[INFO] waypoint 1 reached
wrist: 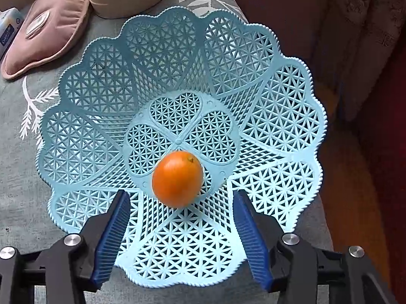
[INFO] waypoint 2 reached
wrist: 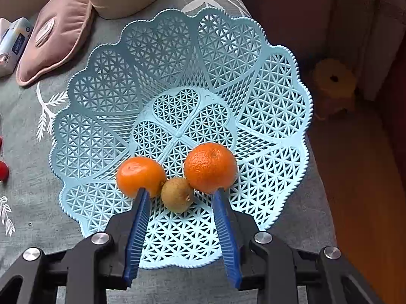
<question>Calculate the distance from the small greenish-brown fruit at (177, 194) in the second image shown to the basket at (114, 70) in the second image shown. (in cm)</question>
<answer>14 cm</answer>
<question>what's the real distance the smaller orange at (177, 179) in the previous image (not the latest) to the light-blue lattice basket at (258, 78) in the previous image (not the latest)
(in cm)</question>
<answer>11 cm</answer>
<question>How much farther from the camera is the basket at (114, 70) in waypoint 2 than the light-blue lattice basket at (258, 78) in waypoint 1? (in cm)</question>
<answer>4 cm</answer>
